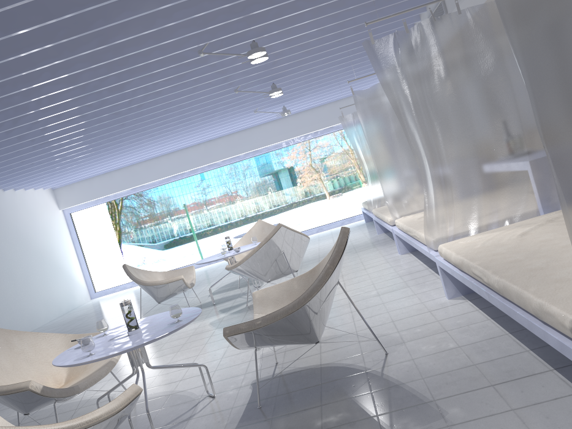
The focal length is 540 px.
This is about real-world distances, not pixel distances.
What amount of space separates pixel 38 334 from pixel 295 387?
6.10 ft

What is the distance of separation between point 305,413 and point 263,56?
3.30 m

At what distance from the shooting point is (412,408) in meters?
2.31

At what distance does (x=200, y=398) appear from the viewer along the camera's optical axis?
3.24 metres

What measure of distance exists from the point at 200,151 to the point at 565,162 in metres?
9.94

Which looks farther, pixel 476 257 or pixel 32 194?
pixel 32 194

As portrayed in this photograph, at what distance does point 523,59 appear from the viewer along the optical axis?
1.52 metres

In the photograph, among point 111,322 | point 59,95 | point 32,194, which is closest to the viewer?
point 59,95

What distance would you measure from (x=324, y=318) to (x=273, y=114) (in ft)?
25.4

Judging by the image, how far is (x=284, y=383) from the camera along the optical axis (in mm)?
3065

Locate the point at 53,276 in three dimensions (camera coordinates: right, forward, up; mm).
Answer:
(-4440, 10354, -1189)

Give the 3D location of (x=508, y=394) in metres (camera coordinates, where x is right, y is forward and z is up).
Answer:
(0.89, 2.19, -0.72)

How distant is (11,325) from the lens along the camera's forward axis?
28.4 ft

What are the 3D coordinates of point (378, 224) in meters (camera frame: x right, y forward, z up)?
(1.38, 8.13, -0.15)

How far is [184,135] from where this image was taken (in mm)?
9656

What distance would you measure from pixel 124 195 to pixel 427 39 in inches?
350

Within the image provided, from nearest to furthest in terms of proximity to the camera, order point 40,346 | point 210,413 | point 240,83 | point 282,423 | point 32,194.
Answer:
point 282,423
point 210,413
point 40,346
point 240,83
point 32,194

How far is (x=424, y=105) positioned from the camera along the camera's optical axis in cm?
374

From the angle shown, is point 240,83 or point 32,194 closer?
point 240,83

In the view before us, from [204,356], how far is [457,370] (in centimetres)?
219

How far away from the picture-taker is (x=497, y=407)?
2113 millimetres

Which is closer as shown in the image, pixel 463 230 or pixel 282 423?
pixel 282 423

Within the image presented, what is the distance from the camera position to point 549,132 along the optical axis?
1553mm
